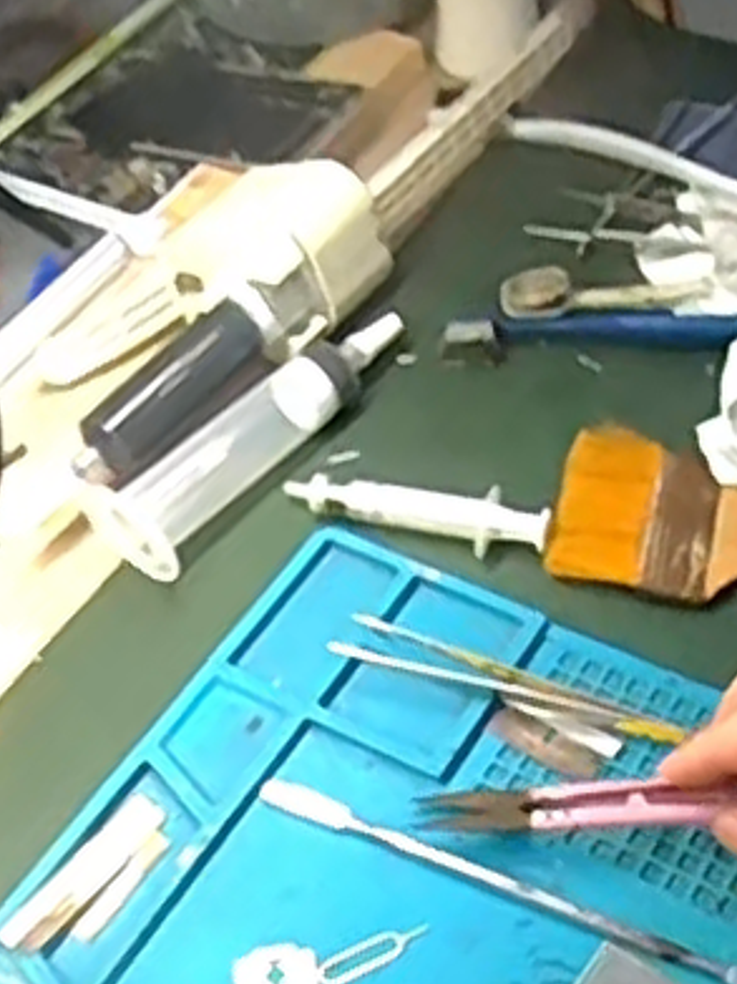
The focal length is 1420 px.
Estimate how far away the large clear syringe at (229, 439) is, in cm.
51.2
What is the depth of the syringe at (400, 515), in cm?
49.0
